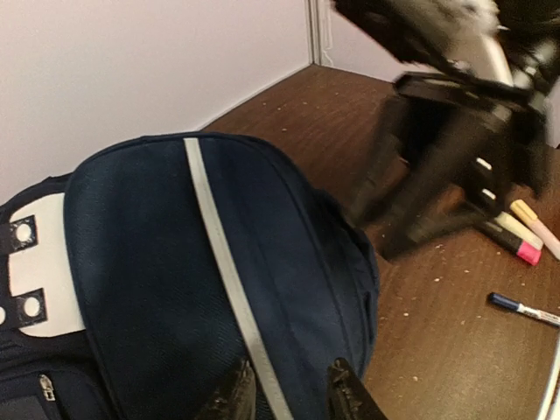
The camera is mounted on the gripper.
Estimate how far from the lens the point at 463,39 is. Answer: 104 mm or so.
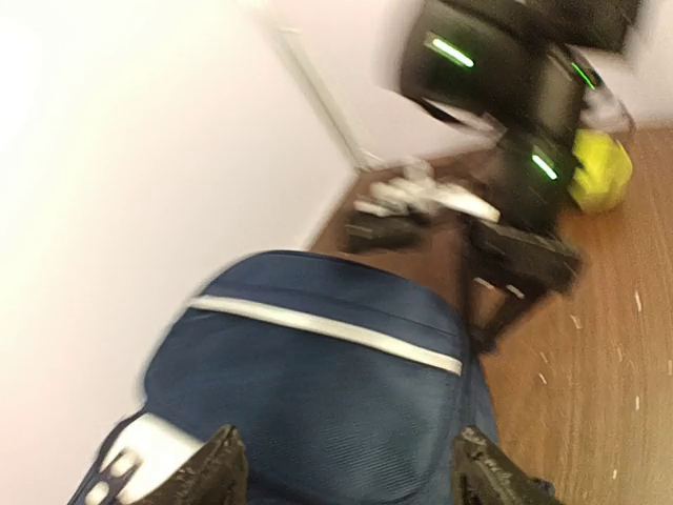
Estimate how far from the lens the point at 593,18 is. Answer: 116 mm or so.
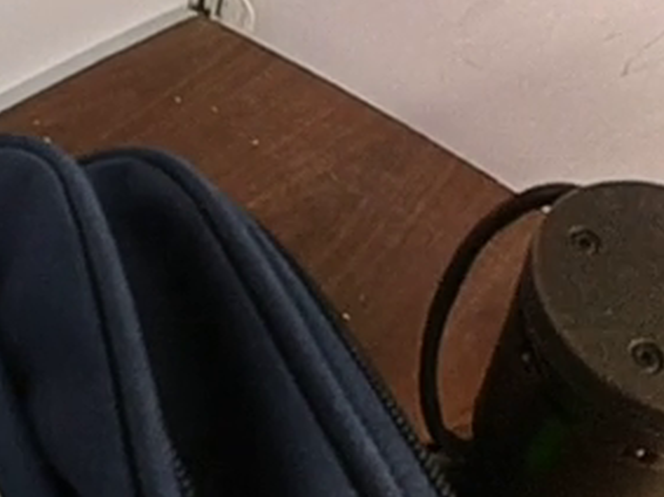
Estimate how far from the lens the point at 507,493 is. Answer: 163 mm or so.
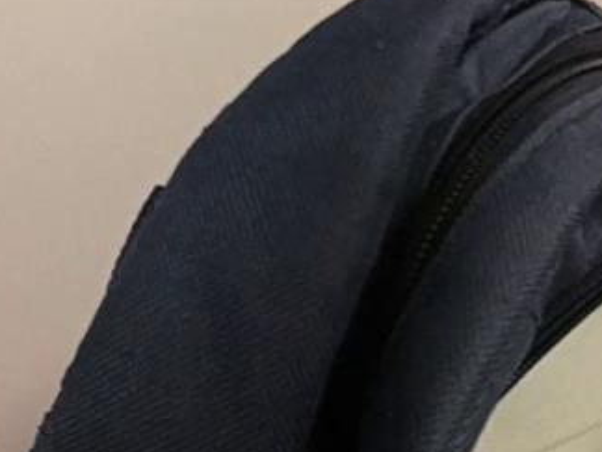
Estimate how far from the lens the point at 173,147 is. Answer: 576 mm or so.
